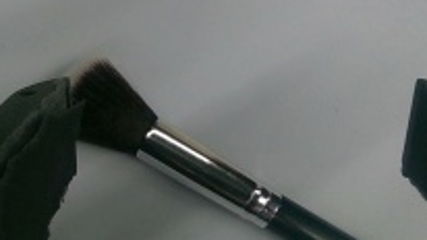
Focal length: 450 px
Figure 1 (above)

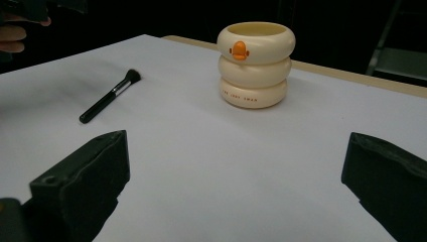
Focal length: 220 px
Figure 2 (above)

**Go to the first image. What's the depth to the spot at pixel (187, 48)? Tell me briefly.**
Depth: 16.3 centimeters.

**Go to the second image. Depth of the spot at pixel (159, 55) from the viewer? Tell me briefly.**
Depth: 51.1 centimeters.

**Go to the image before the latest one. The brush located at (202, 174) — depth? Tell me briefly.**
Roughly 14.4 centimeters from the viewpoint.

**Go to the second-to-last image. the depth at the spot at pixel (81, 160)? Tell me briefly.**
Approximately 14.8 centimeters.

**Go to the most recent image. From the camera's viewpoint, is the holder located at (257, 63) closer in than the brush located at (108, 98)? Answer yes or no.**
yes

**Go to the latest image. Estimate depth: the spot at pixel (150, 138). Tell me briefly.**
Somewhere near 27.0 centimeters.

